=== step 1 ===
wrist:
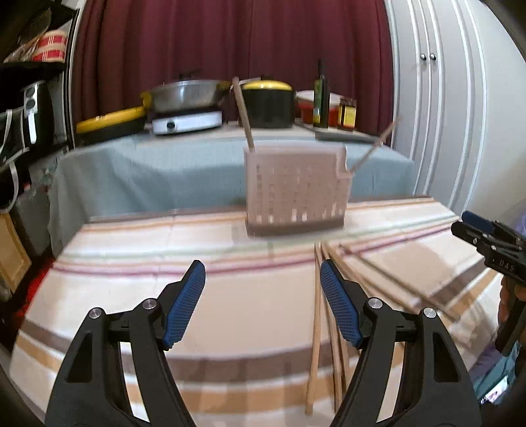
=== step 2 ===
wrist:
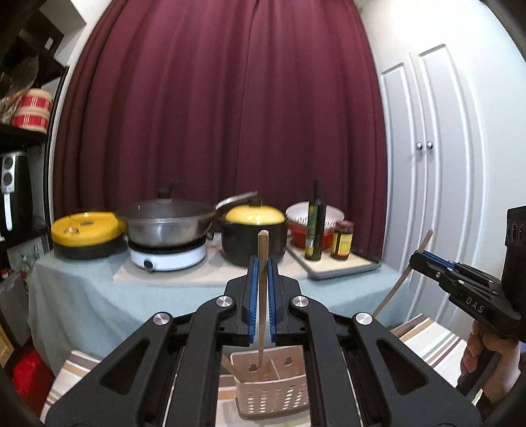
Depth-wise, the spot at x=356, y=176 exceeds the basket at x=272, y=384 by 761 millimeters.
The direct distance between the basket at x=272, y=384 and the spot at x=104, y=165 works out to 1060 millimeters.
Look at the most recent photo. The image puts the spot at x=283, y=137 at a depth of 928 millimeters.
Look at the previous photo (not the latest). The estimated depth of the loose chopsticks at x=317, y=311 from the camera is 210 millimeters.
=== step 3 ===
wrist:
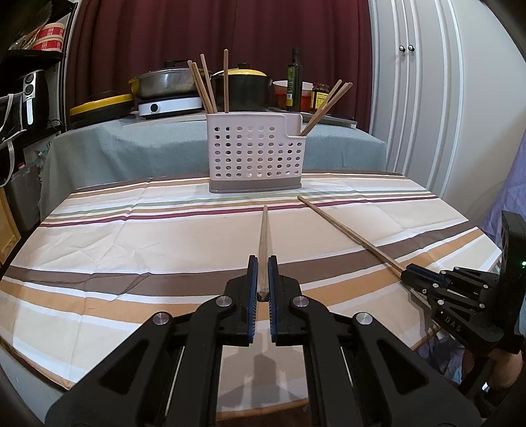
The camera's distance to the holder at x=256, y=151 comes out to 348 millimeters.
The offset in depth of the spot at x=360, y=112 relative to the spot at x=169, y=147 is 420 millimeters.
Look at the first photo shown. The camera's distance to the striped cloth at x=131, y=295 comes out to 214 millimeters.
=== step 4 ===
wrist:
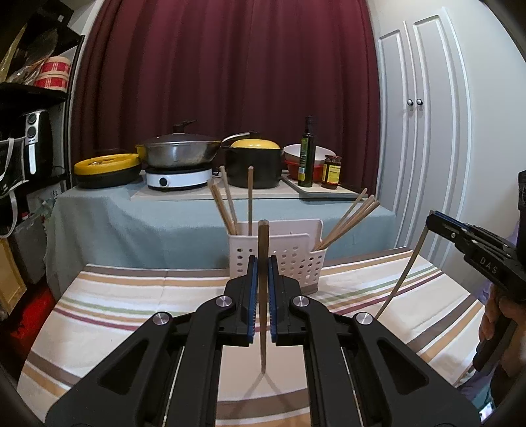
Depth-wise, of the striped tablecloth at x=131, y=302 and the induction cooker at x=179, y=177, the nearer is the striped tablecloth.
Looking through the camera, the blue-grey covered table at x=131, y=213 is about 506 millimeters away.
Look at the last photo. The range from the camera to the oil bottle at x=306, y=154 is 707 millimeters.
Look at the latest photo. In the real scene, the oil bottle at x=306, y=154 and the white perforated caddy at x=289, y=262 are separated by 479 millimeters, point to point.
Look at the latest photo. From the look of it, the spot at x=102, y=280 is 350 millimeters from the camera.
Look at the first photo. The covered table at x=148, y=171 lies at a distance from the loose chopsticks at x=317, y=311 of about 508 millimeters.
